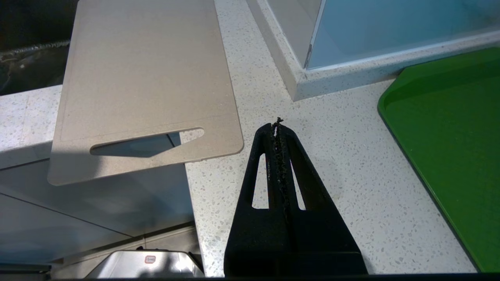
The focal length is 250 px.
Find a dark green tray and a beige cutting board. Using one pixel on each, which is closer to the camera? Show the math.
Dark green tray: at (449, 136), depth ~ 34.4 cm
Beige cutting board: at (144, 70), depth ~ 38.9 cm
Comparison: 34.4 < 38.9
Closer to the camera: dark green tray
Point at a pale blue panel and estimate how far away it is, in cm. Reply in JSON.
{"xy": [391, 27], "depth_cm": 31.1}
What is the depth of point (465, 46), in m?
0.369
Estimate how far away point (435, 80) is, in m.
0.371
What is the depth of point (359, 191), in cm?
30.2
